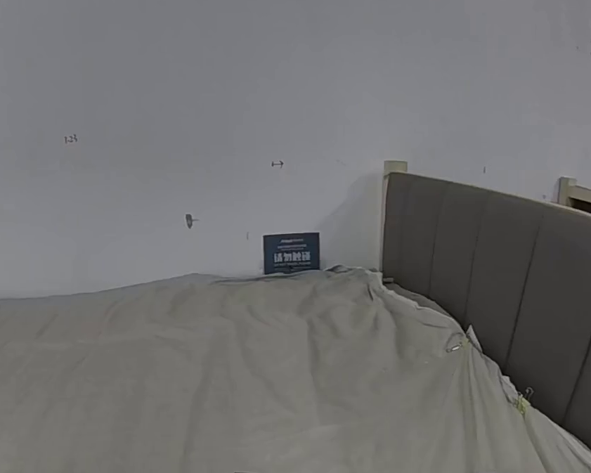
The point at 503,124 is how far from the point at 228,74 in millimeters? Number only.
978
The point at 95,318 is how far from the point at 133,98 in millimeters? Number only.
646
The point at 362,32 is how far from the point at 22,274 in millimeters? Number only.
1340
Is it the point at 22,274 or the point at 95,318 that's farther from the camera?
point at 22,274
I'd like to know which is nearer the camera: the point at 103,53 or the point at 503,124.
point at 103,53
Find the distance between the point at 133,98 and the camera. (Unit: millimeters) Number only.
1079
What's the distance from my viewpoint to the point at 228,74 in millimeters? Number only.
1127
